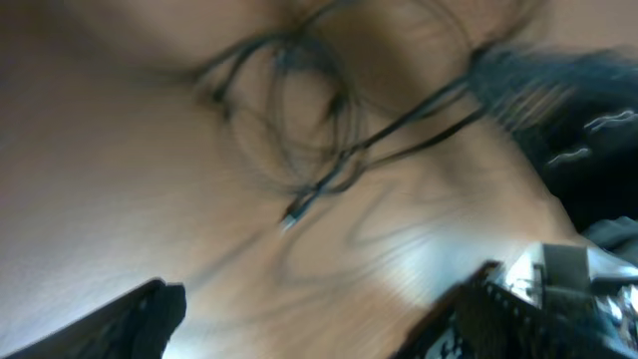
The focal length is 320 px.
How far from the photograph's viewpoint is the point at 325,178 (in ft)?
1.09

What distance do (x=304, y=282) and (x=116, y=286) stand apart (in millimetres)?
157

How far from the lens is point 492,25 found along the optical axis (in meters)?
0.72

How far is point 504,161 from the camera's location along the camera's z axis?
0.71 metres

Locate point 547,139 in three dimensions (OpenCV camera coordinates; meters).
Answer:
(0.105, -0.019, 0.148)

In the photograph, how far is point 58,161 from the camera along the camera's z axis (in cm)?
18.6

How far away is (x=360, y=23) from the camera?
1.277 ft

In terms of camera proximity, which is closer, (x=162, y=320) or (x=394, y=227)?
(x=162, y=320)

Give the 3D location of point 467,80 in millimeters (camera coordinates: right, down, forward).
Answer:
(68, -47, 151)

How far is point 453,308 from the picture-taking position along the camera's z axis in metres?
0.49

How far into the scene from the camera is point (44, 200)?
7.13 inches

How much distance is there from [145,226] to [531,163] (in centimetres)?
23.1

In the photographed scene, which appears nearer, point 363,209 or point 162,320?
point 162,320

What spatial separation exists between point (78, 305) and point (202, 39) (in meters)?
0.20

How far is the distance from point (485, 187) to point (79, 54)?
641mm

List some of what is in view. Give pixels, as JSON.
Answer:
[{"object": "black cables", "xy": [337, 104]}]

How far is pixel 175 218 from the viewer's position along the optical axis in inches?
9.04

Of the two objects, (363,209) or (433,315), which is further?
(433,315)
